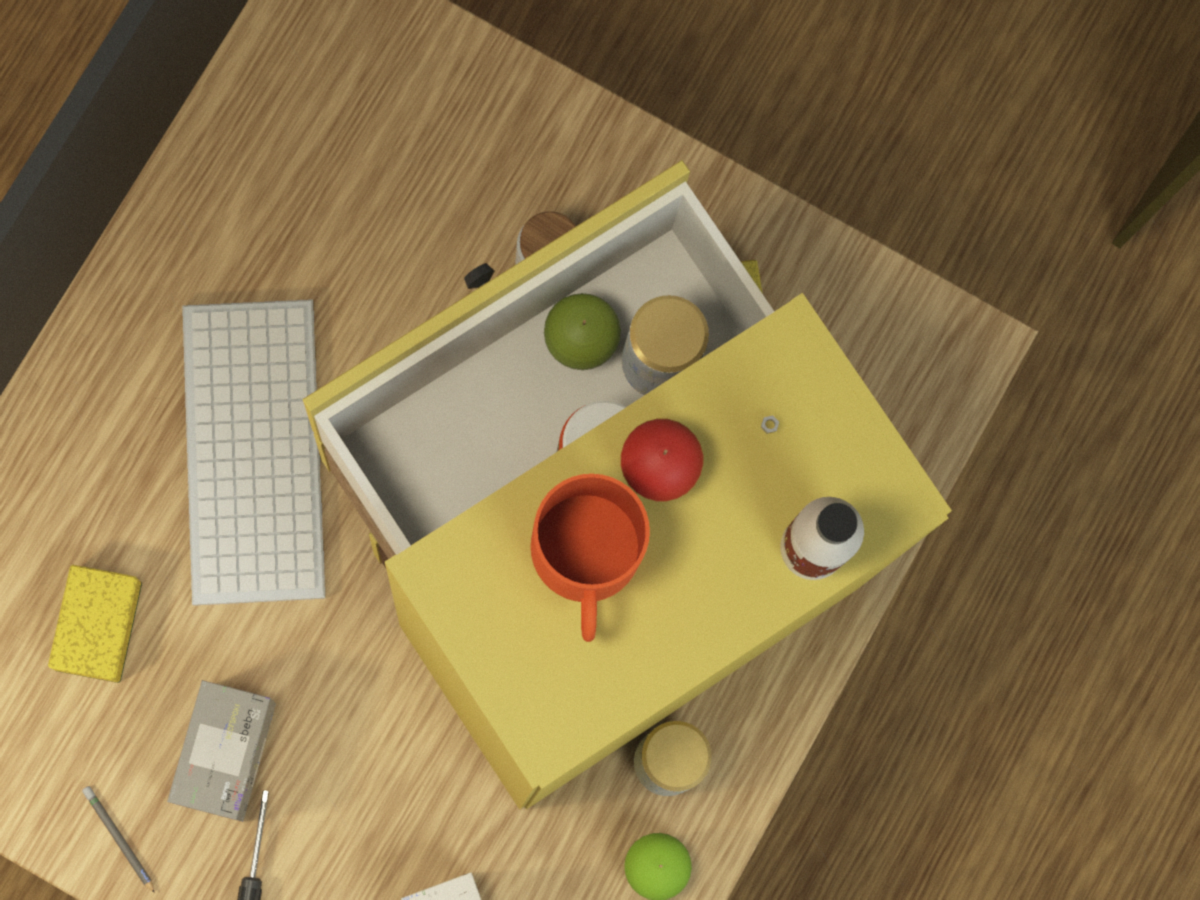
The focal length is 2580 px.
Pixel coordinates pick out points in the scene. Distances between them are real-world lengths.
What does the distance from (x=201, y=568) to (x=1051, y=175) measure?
4.987 feet

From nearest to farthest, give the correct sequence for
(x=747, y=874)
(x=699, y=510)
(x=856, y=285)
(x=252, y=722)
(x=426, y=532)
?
(x=699, y=510) < (x=426, y=532) < (x=252, y=722) < (x=856, y=285) < (x=747, y=874)

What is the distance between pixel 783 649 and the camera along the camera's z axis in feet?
8.415

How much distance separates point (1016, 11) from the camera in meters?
3.589

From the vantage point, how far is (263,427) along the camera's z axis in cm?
255.8

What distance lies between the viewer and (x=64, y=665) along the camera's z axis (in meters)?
2.484

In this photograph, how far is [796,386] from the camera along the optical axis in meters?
2.103

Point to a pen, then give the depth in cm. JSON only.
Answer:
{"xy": [118, 837], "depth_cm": 249.1}

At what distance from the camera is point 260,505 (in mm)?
2545

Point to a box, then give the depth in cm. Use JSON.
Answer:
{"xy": [222, 751], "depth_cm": 244.4}

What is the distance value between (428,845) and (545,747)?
51.0cm

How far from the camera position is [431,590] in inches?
81.08

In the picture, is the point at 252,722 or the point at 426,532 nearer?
the point at 426,532

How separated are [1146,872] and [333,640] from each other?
1351 mm

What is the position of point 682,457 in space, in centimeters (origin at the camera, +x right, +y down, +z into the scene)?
(6.5, 0.6, 202.9)

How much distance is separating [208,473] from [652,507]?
0.635 m

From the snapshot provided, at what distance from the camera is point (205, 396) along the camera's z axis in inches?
100.81

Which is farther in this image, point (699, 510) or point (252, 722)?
point (252, 722)

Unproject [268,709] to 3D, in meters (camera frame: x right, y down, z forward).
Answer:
(-0.317, 0.248, 2.465)
